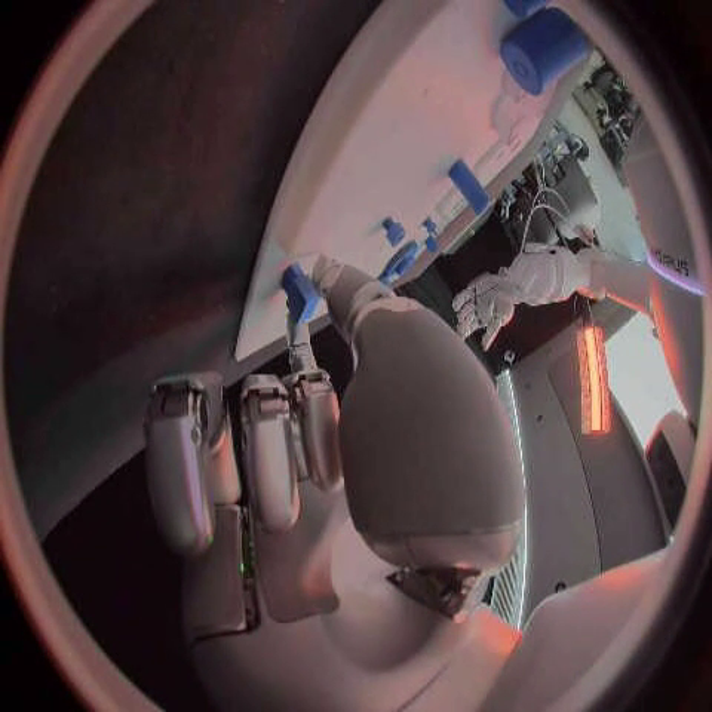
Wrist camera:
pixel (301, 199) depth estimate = 2.8 inches
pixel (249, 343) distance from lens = 5.6 inches
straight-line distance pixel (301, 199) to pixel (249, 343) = 4.0 inches
